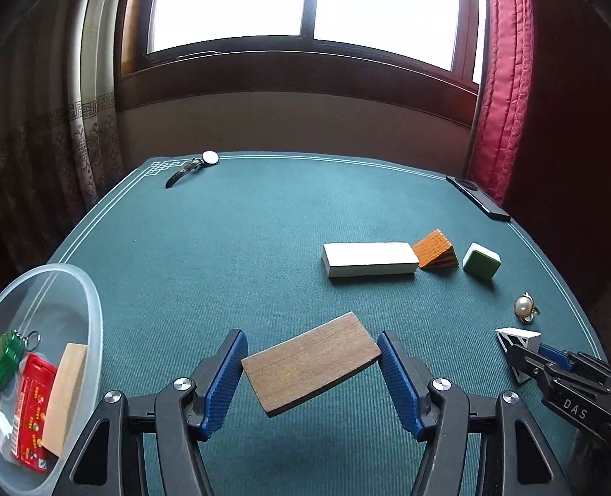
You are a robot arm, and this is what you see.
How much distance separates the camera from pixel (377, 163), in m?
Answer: I'd say 0.497 m.
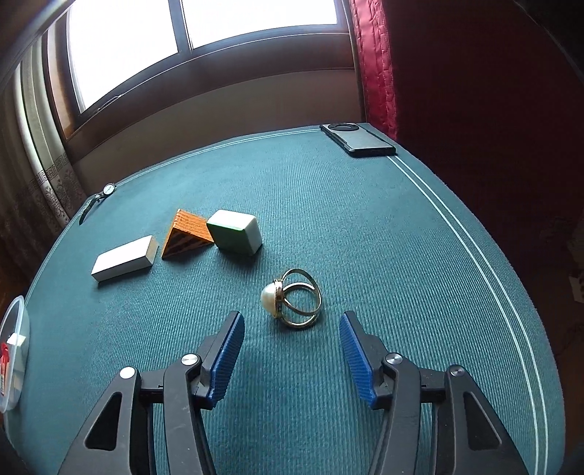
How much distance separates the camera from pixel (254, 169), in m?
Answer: I'd say 0.293 m.
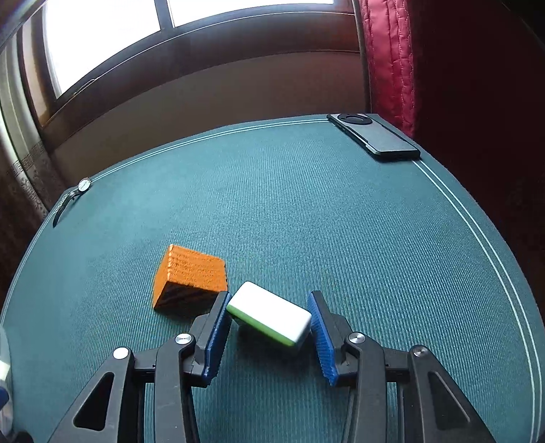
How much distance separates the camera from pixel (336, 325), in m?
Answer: I'd say 0.083 m.
